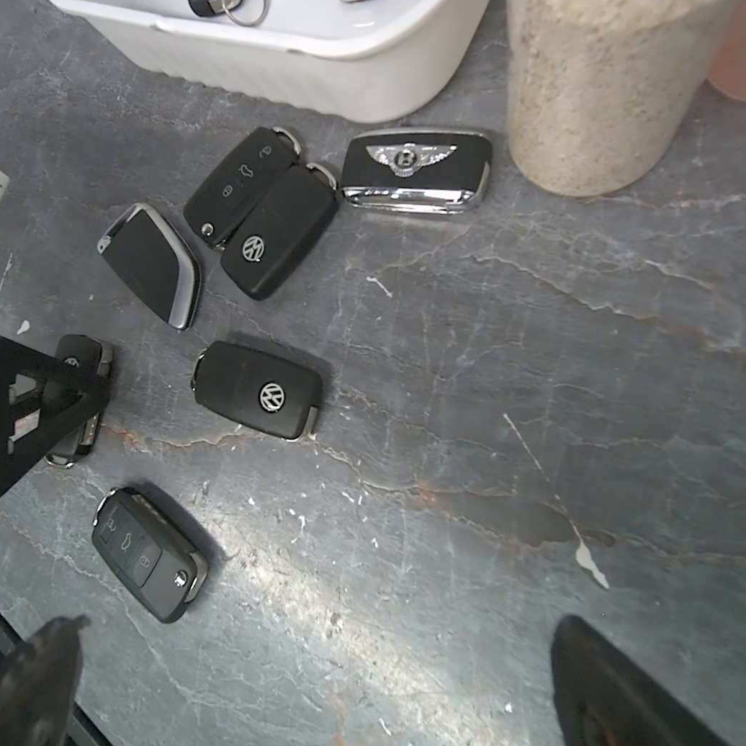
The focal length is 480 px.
Distance from the fingertips to the black car key near x=256, y=388: 13.8 centimeters.
